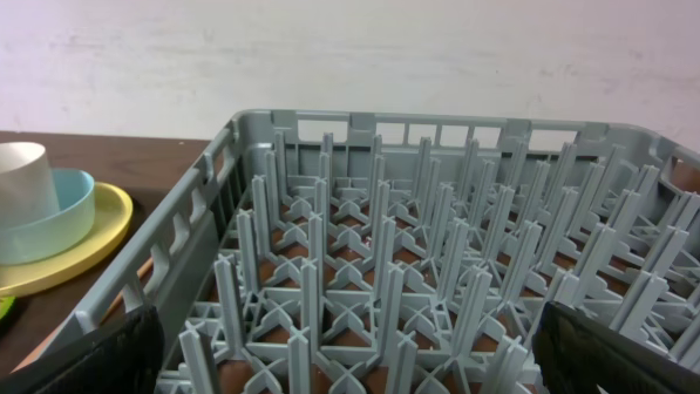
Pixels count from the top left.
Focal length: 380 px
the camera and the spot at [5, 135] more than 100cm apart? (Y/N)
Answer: N
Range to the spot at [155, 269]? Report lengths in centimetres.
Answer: 25.0cm
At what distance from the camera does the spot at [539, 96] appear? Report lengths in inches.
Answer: 23.1in
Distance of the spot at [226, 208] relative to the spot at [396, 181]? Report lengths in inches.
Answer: 7.9in
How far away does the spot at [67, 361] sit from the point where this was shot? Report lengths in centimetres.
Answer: 6.5cm
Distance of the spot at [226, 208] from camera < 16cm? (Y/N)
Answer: N
